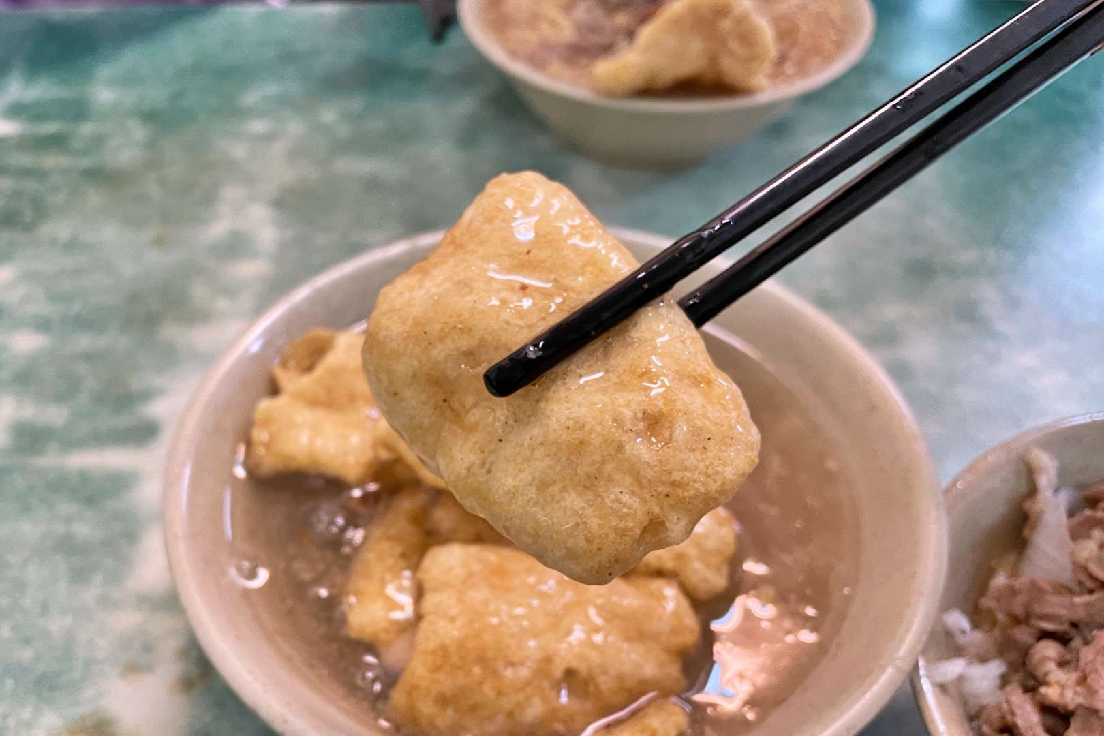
> Looking at the fried golden puff at (583,414), how wide is it? Answer in a sentence.
It measures about 5.1 cm.
